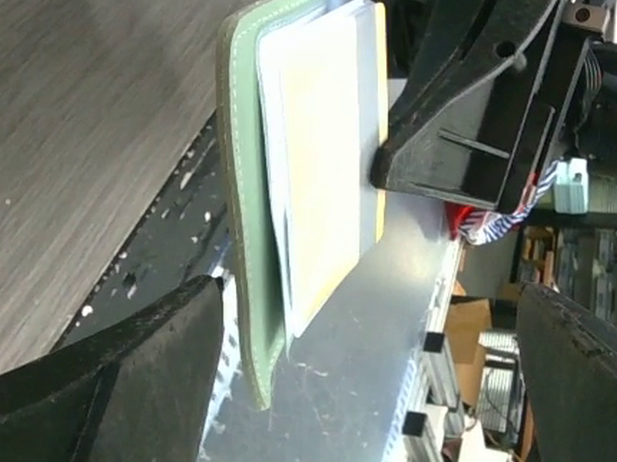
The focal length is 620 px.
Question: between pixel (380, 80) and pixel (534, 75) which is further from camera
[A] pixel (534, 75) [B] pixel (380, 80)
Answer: [A] pixel (534, 75)

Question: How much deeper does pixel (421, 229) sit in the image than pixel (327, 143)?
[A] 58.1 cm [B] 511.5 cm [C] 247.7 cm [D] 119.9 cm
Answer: [A] 58.1 cm

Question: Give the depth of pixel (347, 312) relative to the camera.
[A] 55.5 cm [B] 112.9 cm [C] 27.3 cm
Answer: [A] 55.5 cm

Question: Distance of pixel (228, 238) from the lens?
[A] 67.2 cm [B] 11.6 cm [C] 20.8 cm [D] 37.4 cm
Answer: [D] 37.4 cm

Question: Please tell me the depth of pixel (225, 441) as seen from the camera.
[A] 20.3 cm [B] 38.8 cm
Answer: [B] 38.8 cm

